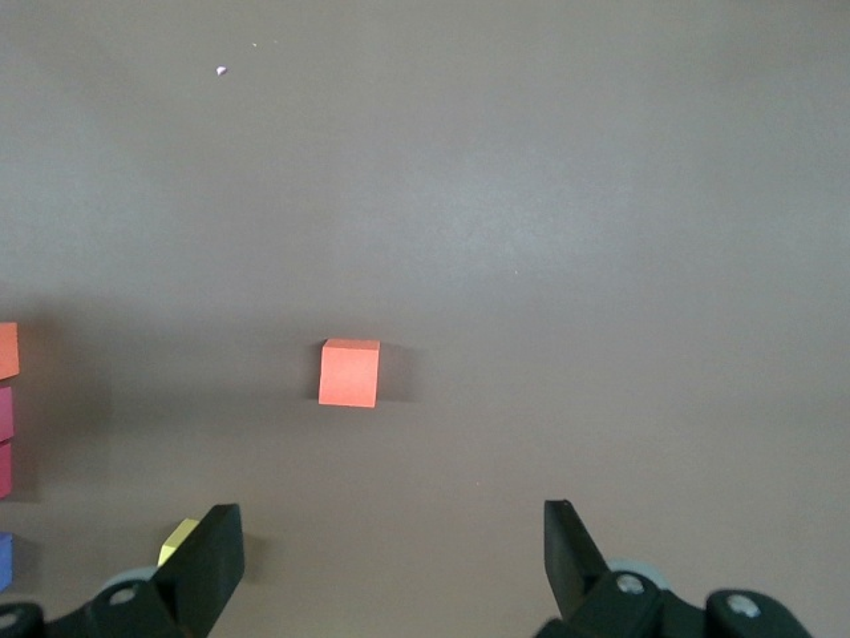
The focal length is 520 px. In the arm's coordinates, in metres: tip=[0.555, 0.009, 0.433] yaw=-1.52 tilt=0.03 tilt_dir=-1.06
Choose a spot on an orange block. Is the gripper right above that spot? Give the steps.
Orange block: pixel (349, 359)
Where the gripper would land: (404, 334)
Offset right in the picture ≈ -0.057 m
Offset up in the picture ≈ -0.017 m
Picture right, in the arm's axes = (cos(yaw), sin(yaw)) = (cos(-1.52), sin(-1.52)) = (0.051, -0.999)
Picture up, in the arm's axes = (-sin(yaw), cos(yaw)) = (0.999, 0.051)
Move = offset right · picture right + offset up · picture up = -0.057 · (0.051, -0.999) + (-0.017) · (0.999, 0.051) = (-0.020, 0.056) m
Target = tip + move = (0.555, 0.009) + (-0.020, 0.056) = (0.535, 0.065) m
Length of the move = √((-0.020)² + 0.056²) = 0.059 m
Lined up (within 0.02 m)? 0.059 ≥ 0.02, so no
